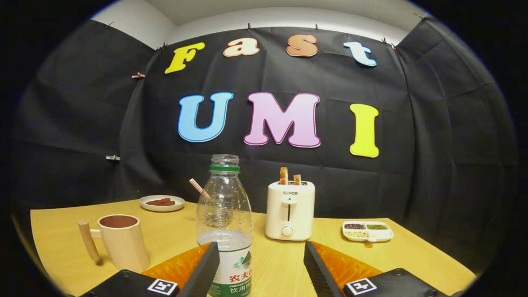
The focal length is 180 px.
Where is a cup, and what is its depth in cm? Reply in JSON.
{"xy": [119, 230], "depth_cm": 18.9}
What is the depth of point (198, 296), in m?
0.074
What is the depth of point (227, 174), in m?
0.173
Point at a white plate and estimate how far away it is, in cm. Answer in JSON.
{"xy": [378, 234], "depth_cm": 39.4}
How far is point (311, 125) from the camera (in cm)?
77.1
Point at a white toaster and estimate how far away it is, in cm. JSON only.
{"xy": [289, 196], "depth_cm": 42.4}
